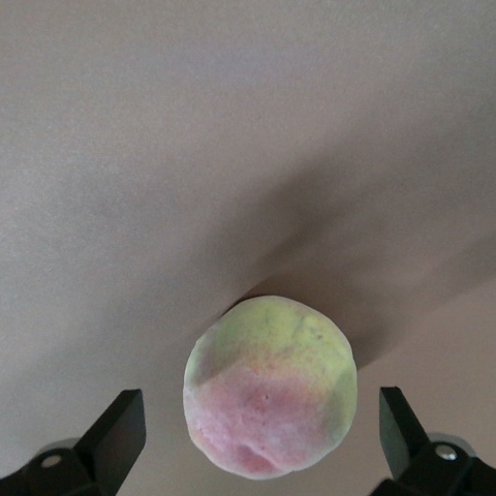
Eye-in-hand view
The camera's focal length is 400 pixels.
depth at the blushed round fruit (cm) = 15.6
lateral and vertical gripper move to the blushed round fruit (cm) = 0.4 to the right; 0.7 up
